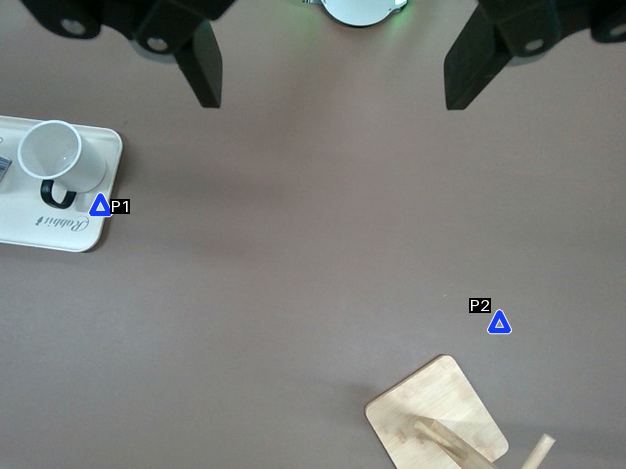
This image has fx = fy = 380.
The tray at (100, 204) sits 638 mm from the camera.
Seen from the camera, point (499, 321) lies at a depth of 605 mm.
